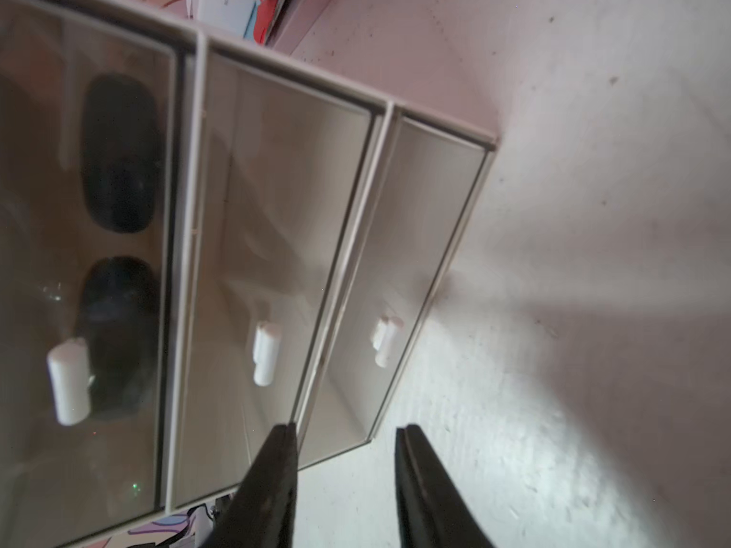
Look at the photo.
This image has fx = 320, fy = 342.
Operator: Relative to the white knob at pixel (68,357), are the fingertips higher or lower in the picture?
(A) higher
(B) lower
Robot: B
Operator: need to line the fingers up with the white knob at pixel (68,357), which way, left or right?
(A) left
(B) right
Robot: A
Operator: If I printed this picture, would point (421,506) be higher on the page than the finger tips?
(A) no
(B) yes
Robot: A
